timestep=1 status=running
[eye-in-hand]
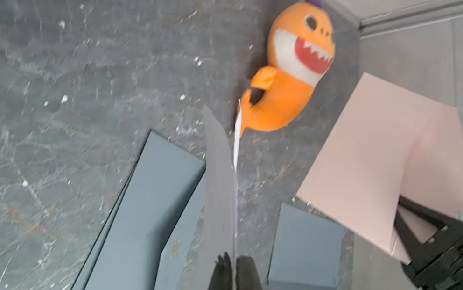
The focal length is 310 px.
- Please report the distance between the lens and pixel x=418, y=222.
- 35.2 centimeters
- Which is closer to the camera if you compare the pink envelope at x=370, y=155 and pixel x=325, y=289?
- the pink envelope at x=370, y=155
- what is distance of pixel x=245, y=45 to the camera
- 47.2 centimeters
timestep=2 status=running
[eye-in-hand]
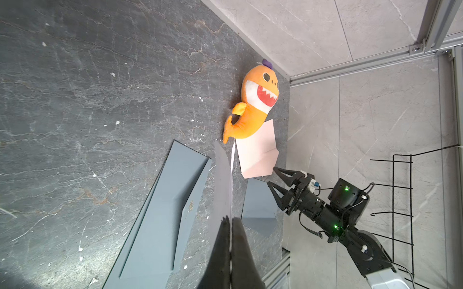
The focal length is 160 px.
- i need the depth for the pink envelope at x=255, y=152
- 52.8 centimeters
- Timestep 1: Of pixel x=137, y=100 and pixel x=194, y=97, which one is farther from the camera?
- pixel x=194, y=97
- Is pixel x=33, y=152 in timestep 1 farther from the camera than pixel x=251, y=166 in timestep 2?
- no
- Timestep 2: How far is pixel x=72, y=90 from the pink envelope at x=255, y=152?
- 43.9 centimeters
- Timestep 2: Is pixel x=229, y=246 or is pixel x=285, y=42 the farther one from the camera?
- pixel x=285, y=42
